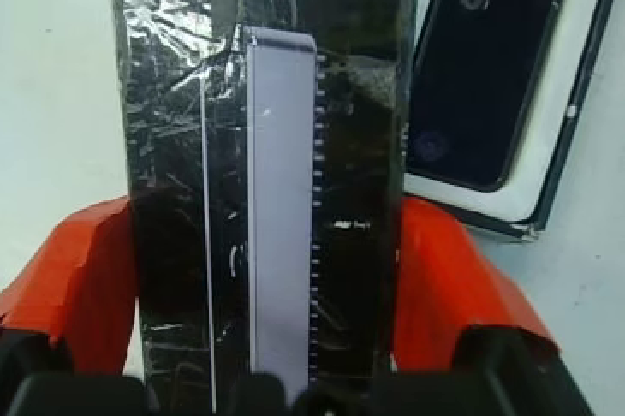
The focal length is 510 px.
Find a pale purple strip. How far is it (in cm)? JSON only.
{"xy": [283, 197], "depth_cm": 10.4}
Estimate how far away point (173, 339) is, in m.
0.12
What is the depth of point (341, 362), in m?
0.11
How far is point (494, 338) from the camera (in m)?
0.08
